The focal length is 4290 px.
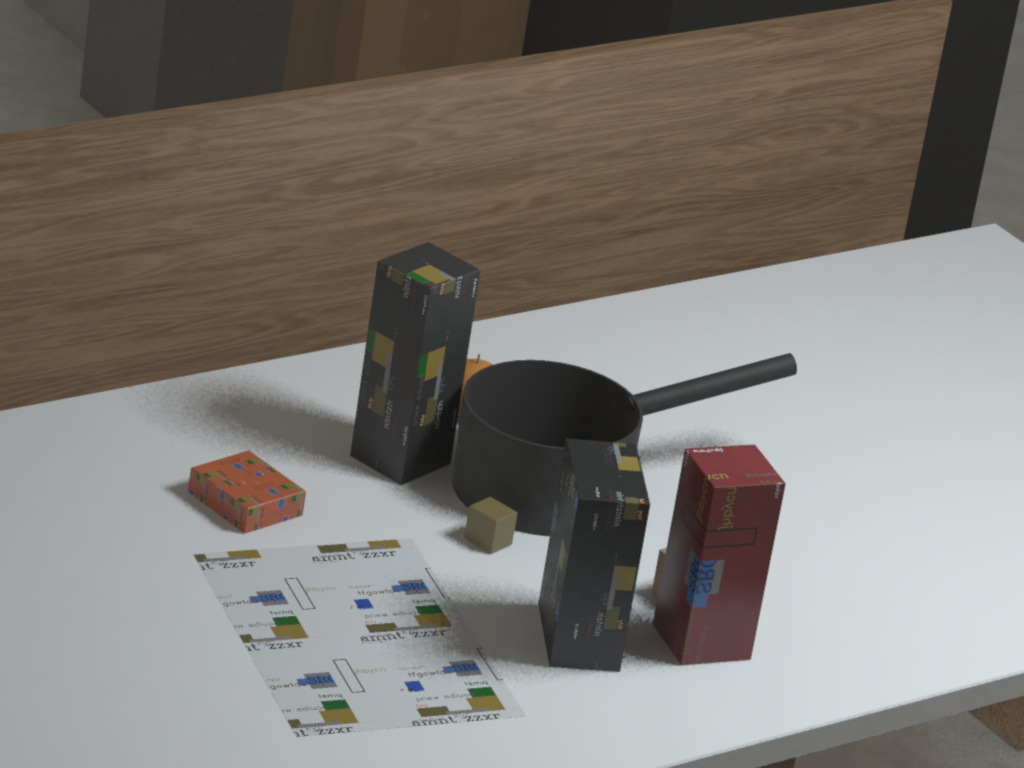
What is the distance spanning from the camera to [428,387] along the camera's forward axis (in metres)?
3.98

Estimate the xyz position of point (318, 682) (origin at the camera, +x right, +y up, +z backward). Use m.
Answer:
(-0.167, -0.257, -3.700)

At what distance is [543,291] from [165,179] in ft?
1.75

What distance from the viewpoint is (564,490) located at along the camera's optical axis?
3771mm

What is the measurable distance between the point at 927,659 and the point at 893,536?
8.53 inches

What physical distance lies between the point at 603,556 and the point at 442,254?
402 millimetres

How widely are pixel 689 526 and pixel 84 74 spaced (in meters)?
3.24

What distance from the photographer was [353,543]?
3.91 meters

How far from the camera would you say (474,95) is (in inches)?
172.96

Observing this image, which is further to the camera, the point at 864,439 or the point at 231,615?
the point at 864,439

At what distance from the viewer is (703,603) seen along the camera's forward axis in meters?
3.78

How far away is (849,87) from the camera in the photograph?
4.70m

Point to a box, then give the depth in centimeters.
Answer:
(246, 491), 391.5 centimeters

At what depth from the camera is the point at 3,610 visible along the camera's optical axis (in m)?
3.73

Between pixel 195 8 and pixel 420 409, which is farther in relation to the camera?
pixel 195 8

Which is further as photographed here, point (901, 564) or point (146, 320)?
point (146, 320)

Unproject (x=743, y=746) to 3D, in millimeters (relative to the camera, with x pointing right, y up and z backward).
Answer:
(200, -313, -3710)

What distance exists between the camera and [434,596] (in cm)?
385.2
